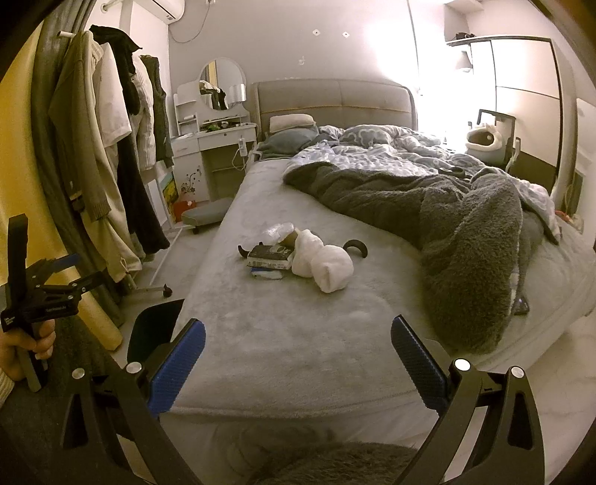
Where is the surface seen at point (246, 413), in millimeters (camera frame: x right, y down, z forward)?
(-58, 184, 208)

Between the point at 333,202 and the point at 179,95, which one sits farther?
the point at 179,95

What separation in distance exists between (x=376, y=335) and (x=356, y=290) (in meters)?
0.089

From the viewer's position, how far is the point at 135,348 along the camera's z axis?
421mm

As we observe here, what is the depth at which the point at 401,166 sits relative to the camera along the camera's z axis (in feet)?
3.114

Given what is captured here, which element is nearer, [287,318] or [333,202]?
[287,318]

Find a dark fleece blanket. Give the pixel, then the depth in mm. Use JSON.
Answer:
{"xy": [466, 238], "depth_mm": 225}

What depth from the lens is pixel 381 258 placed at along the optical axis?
404 mm

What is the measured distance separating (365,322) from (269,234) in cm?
24.3

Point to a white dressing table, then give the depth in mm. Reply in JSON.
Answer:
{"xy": [216, 149], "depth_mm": 1764}

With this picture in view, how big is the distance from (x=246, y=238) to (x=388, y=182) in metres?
0.404

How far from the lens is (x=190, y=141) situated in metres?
1.574

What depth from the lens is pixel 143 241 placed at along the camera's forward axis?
0.781 metres

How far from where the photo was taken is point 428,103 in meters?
1.736

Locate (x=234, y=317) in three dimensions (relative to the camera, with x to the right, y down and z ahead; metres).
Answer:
(-0.092, 0.096, 0.313)

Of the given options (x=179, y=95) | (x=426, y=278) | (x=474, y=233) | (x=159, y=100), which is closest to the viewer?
(x=474, y=233)

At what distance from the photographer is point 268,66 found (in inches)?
61.55

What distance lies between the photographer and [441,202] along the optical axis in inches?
12.96

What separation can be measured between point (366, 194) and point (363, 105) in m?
1.698
